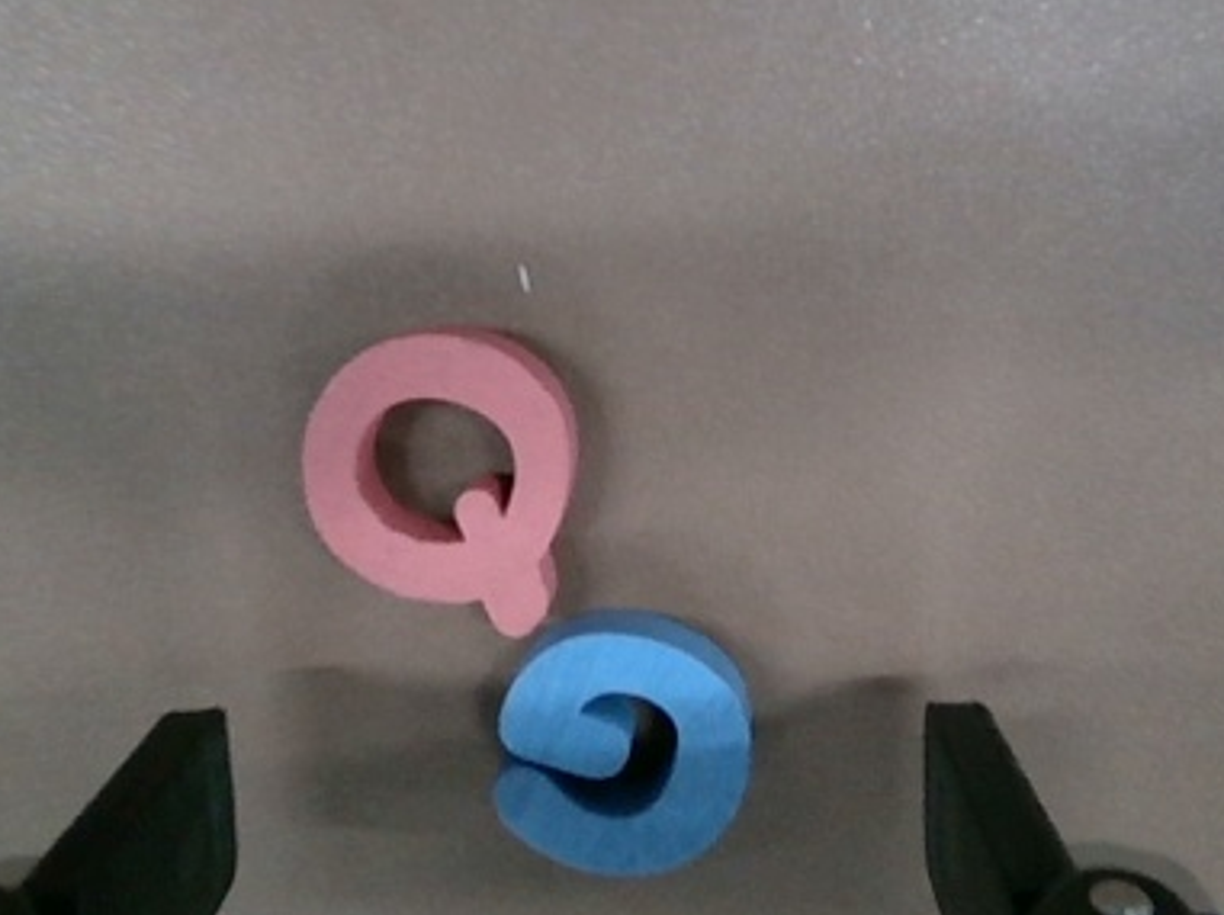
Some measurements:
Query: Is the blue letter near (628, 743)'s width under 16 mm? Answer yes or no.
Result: no
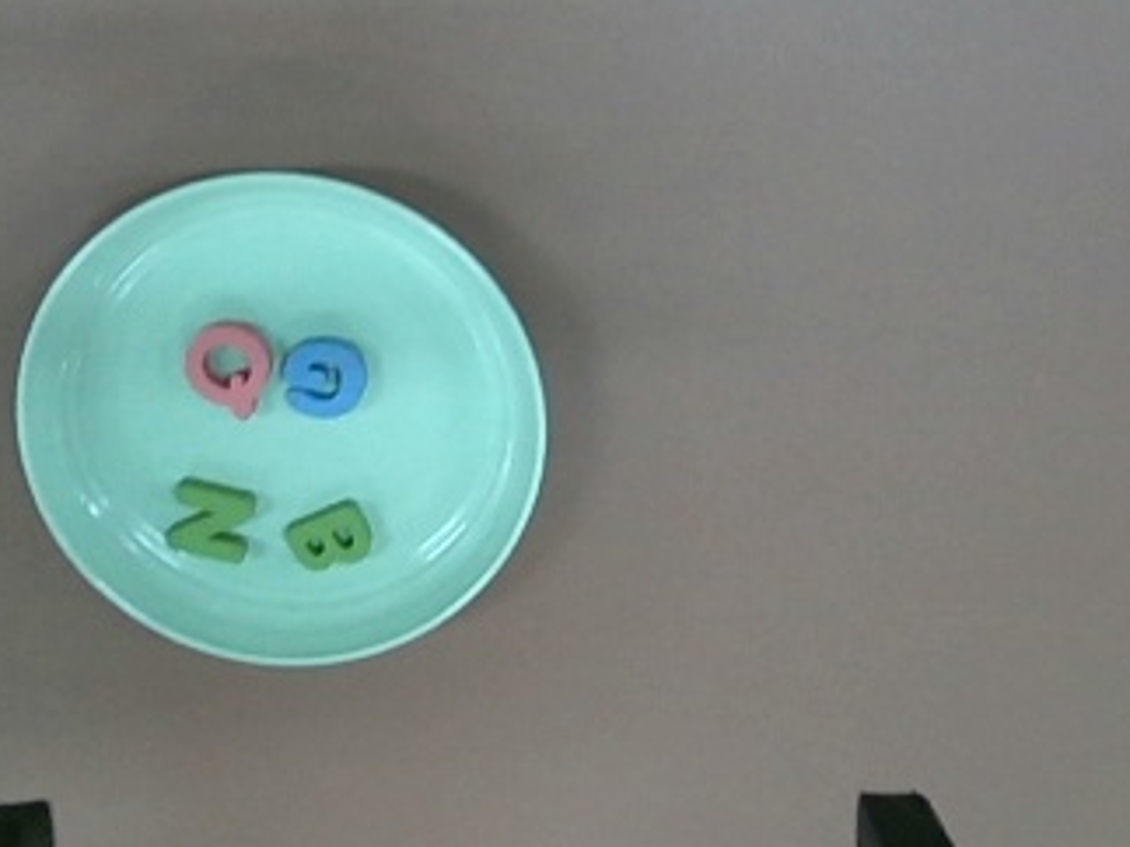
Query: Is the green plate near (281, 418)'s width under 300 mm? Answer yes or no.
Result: yes
